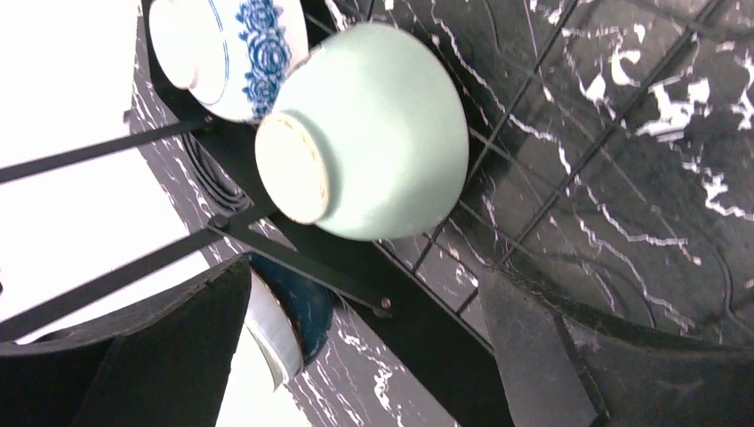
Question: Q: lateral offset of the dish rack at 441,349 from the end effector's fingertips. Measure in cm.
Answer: 4.3 centimetres to the right

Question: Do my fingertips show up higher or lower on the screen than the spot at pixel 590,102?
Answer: Lower

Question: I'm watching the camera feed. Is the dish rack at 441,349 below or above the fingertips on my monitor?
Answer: Below

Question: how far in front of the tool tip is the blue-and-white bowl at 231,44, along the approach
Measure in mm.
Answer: About 126 millimetres

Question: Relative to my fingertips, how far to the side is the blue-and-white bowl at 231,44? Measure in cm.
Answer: 7.4 centimetres to the left

